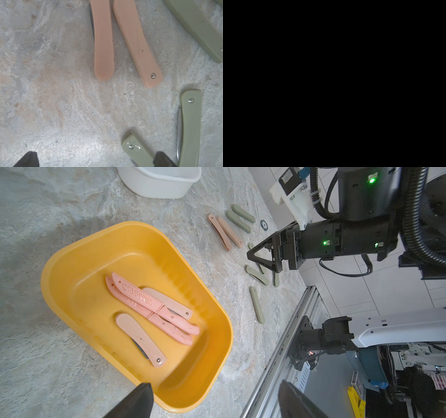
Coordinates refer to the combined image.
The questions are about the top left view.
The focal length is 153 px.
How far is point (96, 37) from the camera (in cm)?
16.2
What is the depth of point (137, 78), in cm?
17.6
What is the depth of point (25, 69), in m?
0.173
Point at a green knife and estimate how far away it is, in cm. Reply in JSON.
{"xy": [138, 153], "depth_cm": 17.4}
